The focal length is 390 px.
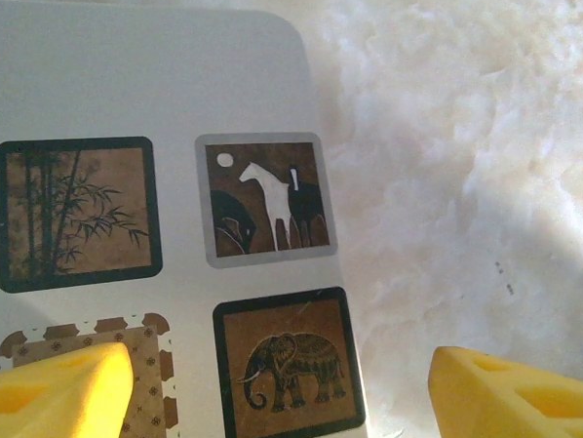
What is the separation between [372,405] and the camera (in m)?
0.192

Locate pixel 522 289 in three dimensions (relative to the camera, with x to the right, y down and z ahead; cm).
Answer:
(13.7, 4.2, 23.1)

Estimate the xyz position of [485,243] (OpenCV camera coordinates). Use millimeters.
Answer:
(115, 15, 231)

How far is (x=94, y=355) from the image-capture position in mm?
81

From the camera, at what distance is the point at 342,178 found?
0.706 ft

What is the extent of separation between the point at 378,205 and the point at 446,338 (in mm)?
81

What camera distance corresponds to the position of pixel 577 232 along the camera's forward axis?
251mm

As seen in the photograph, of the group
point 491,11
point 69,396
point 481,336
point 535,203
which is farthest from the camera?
point 491,11

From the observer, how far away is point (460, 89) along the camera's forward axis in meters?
0.251

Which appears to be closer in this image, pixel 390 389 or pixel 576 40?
pixel 390 389

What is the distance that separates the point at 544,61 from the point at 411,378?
0.238 m

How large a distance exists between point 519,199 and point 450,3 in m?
0.141

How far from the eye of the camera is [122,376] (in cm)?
8.8

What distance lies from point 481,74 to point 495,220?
3.92 inches

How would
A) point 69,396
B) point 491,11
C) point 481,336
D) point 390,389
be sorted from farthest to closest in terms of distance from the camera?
point 491,11 > point 481,336 > point 390,389 > point 69,396

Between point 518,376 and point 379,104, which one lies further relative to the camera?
point 379,104

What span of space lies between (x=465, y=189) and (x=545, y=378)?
0.177 meters

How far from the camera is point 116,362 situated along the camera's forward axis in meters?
0.085

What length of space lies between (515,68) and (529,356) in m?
0.188

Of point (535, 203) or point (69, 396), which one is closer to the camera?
point (69, 396)

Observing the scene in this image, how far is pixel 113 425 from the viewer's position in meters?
0.084

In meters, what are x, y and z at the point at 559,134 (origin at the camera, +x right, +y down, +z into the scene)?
(0.182, -0.058, 0.266)

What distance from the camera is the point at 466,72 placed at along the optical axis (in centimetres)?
25.6
